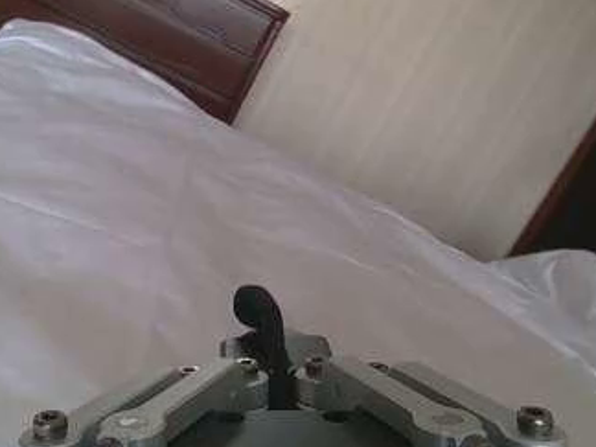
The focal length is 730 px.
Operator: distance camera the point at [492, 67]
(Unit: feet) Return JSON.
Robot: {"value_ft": 11}
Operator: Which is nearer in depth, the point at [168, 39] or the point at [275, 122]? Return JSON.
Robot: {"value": "point at [168, 39]"}
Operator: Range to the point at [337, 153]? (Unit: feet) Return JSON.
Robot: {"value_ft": 11}
